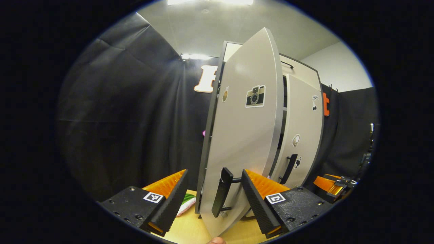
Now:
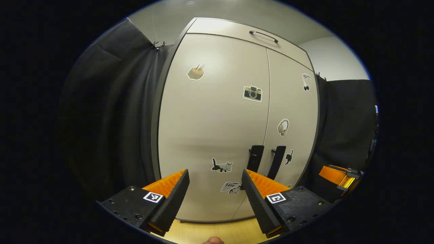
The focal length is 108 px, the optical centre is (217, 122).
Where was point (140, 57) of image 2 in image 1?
[169, 68]
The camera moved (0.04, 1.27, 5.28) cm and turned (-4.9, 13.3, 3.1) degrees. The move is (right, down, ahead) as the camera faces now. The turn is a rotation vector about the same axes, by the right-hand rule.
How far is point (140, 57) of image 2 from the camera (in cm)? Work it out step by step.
In image 1: (169, 68)
Lens distortion: too large to triangulate
Depth by eye ≈ 41.7 cm
